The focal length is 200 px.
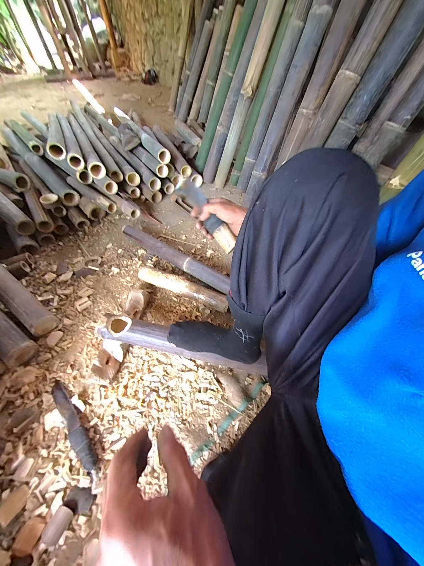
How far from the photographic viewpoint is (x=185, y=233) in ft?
3.03

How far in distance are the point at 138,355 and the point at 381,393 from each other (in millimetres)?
582

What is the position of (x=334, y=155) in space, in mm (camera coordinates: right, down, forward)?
(111, -116, 181)

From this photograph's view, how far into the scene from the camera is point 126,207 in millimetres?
868

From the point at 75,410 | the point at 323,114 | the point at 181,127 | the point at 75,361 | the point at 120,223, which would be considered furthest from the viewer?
the point at 181,127

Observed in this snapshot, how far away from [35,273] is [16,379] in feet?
1.35

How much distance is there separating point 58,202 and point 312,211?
108.0cm

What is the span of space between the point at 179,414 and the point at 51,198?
1.01 m

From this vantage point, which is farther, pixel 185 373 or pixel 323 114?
pixel 323 114

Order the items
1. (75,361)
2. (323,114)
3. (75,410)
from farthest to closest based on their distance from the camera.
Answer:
(323,114) → (75,361) → (75,410)

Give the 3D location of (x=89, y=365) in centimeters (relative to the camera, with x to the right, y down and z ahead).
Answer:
(-36.8, 24.7, 59.4)

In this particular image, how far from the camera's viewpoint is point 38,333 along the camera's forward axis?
0.60 meters

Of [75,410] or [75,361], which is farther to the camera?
[75,361]

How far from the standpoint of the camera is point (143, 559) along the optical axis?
133 millimetres

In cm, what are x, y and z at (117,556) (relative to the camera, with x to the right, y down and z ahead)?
(-6.5, 18.8, 13.6)

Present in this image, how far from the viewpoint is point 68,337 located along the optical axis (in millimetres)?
633

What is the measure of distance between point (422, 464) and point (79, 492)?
0.62m

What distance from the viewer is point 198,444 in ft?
1.57

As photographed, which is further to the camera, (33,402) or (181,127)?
(181,127)

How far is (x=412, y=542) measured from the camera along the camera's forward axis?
0.15m

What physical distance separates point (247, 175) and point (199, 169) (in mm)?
326

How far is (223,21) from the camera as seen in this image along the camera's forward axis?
128.6 cm

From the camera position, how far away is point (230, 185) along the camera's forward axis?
1167 mm
